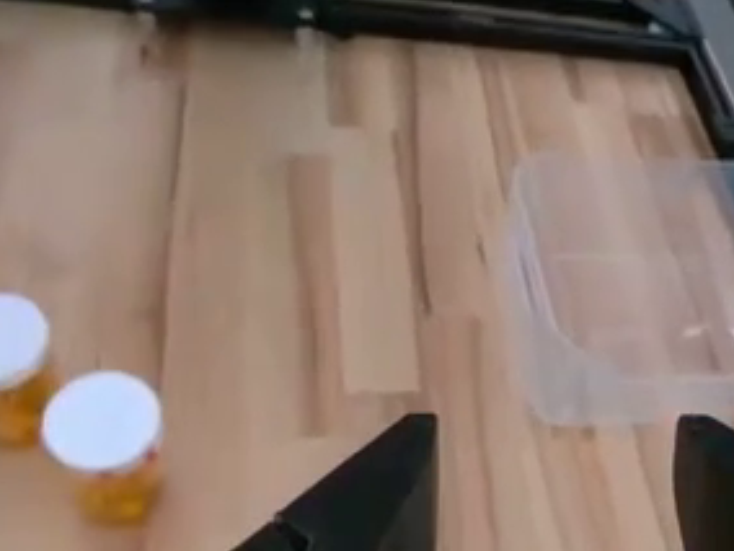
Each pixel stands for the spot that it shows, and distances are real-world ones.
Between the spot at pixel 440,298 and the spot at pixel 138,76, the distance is 25.4 cm.
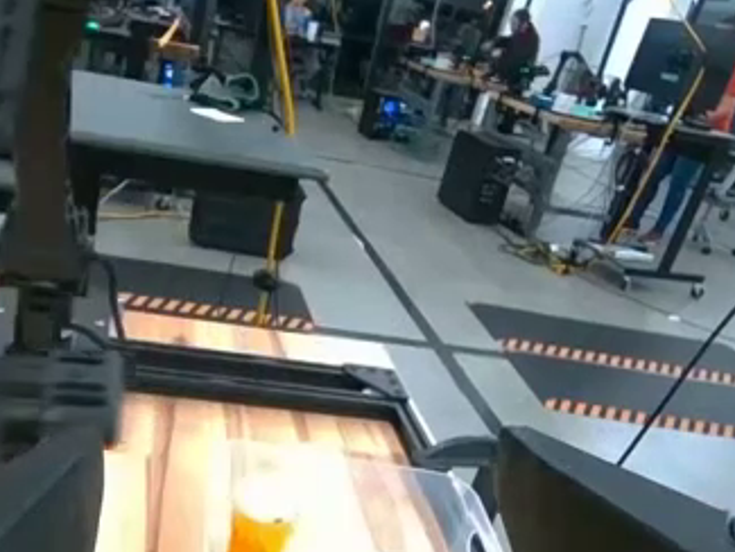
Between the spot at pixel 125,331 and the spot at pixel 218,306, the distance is 209.6 cm.
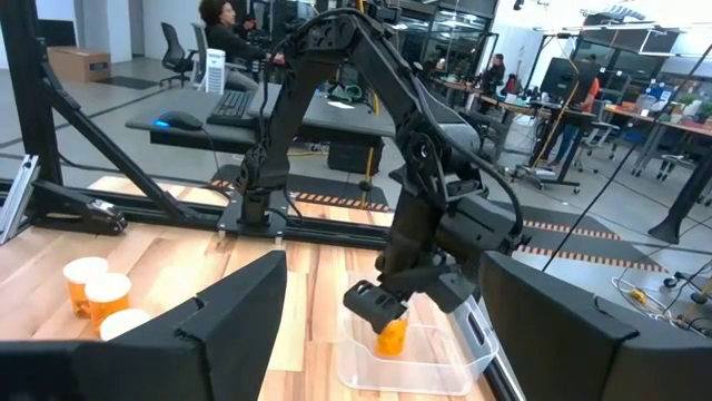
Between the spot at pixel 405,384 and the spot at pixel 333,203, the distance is 236.4 cm.
